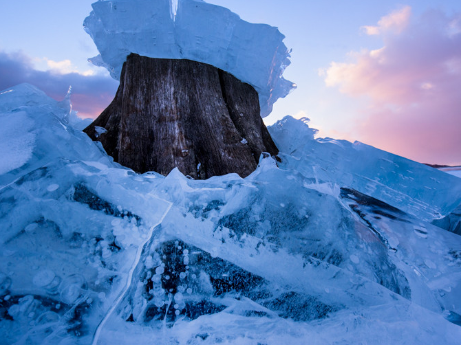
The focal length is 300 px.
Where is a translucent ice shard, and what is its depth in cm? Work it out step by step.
Position in the image: (189, 39)
Opposite edges: (88, 16), (288, 64)
Size in pixels = sqrt((288 - 88)**2 + (64 - 16)**2) = 206 px
Physical size ~ 78.0 cm
Depth = focal length * physical size / size in pixels = 300 * 78.0 / 206 = 113.6 cm
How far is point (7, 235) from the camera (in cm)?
60.1
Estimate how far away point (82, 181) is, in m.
0.683
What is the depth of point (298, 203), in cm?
69.5
